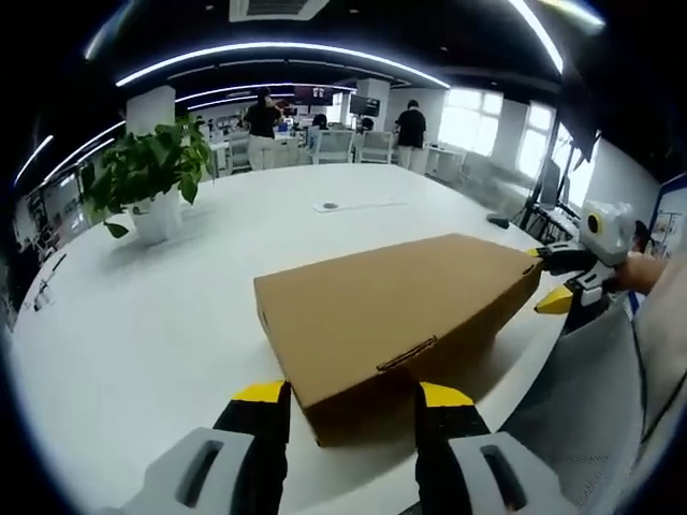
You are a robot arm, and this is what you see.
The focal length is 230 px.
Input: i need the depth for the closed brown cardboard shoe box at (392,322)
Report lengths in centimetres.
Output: 12.2
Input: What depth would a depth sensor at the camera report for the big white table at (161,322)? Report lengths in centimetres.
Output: 24.5
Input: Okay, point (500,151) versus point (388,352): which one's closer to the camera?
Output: point (388,352)
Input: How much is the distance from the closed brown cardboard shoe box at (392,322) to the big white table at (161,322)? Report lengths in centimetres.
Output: 33.8
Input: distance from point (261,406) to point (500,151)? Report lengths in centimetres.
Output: 501.6
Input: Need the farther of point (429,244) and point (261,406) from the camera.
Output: point (429,244)
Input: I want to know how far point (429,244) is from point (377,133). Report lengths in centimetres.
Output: 329.4
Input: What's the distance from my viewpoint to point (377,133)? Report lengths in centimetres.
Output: 276.8
